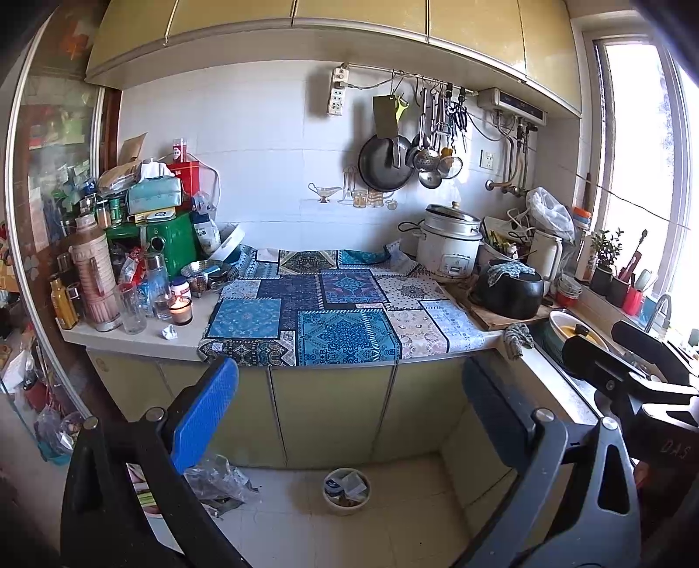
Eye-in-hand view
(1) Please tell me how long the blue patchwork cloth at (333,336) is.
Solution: 249 mm
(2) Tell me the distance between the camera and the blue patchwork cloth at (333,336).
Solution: 664 mm
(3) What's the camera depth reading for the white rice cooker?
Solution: 897 mm
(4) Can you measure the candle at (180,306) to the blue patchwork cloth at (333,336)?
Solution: 422 mm
